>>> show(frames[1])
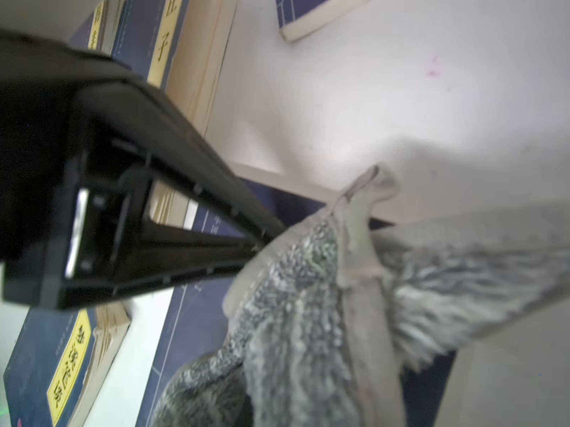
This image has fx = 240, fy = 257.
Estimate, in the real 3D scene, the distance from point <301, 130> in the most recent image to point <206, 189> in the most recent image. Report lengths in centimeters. around 6.8 centimeters
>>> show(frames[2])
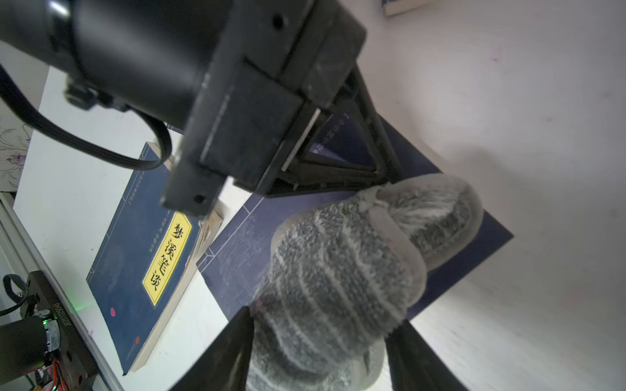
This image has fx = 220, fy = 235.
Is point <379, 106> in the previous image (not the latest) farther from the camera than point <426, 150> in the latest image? no
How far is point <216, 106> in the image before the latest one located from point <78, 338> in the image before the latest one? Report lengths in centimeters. around 19.2 centimeters
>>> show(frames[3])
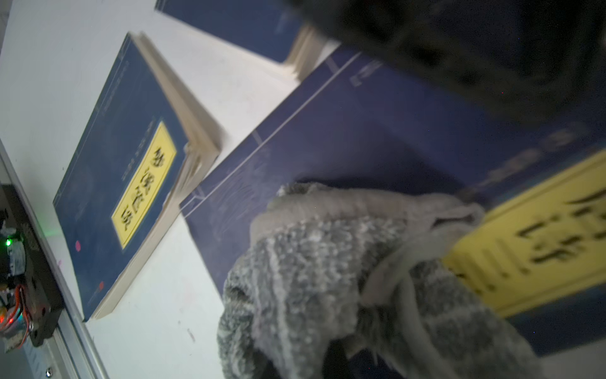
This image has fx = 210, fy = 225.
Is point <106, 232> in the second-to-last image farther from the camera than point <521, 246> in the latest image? yes
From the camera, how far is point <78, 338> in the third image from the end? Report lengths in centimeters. around 17.4 centimeters
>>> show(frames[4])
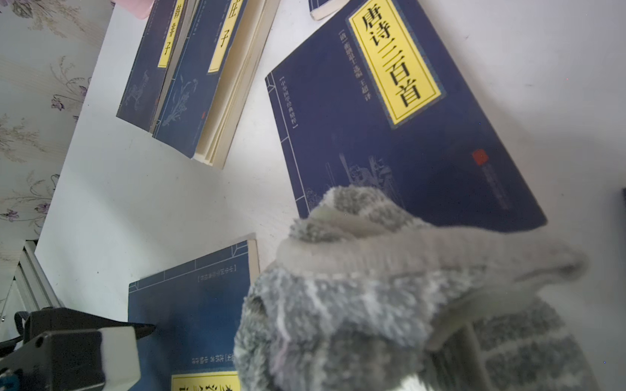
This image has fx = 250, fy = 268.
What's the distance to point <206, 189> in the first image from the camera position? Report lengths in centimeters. around 7.3 centimeters
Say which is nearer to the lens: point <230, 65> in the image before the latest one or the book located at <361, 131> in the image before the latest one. the book located at <361, 131> in the image before the latest one
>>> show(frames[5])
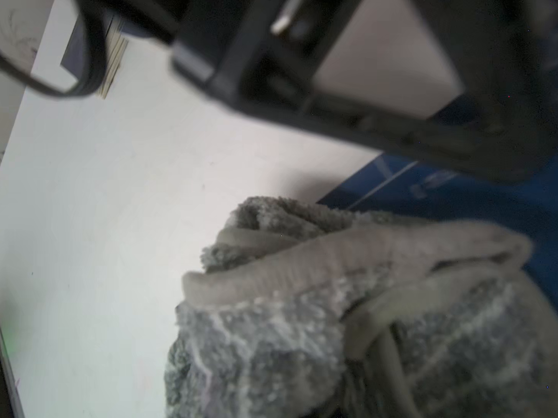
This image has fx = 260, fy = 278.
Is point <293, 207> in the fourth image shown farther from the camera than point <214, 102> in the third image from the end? yes
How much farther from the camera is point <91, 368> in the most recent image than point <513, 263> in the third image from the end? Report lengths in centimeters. 9.4 centimeters
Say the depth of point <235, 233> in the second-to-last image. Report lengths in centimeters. around 22.9 centimeters
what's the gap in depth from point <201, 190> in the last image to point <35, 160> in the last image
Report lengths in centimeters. around 14.2 centimeters
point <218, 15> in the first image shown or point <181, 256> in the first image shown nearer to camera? point <181, 256> in the first image shown
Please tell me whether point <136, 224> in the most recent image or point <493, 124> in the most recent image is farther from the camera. point <136, 224> in the most recent image
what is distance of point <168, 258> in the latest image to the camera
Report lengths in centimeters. around 15.2 centimeters
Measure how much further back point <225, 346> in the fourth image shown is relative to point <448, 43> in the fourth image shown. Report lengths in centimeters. around 6.1 centimeters
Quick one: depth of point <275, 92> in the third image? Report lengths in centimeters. around 12.0 centimeters
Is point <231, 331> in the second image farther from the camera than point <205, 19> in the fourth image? no
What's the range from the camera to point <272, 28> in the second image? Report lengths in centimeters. around 6.2 centimeters
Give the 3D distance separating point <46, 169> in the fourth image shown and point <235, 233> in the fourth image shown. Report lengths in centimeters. around 56.9 centimeters
